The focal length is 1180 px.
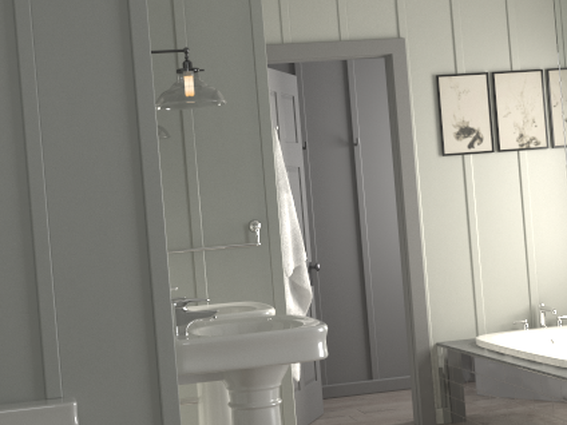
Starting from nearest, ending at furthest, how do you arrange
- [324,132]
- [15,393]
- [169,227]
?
[15,393], [169,227], [324,132]

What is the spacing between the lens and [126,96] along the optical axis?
3.56 m

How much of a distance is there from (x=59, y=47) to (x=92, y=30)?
0.11m

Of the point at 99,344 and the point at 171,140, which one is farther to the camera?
the point at 171,140

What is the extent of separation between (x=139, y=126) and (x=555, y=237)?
390cm

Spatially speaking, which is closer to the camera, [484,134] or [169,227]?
[169,227]

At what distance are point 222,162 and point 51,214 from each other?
1.96 metres

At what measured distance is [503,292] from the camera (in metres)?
6.80

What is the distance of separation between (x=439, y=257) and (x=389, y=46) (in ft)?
4.02

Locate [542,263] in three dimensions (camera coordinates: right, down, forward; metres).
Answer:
(1.50, 0.30, 6.86)

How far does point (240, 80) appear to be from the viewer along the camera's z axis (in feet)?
17.8

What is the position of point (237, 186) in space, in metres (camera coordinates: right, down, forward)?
(-0.21, -0.12, 5.42)

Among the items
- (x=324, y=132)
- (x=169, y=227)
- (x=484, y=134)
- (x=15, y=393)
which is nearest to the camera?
(x=15, y=393)

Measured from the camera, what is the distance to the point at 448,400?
6.59 m

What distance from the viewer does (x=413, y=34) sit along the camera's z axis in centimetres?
670

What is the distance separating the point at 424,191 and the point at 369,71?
1567mm

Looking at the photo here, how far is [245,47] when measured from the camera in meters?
5.44

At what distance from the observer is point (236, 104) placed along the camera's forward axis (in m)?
5.43

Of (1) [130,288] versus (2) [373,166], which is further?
(2) [373,166]

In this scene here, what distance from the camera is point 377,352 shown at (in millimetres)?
7989

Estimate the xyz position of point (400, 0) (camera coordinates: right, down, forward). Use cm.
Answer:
(66, -120, 668)

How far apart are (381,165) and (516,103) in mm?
1414

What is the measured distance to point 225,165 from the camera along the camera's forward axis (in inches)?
213
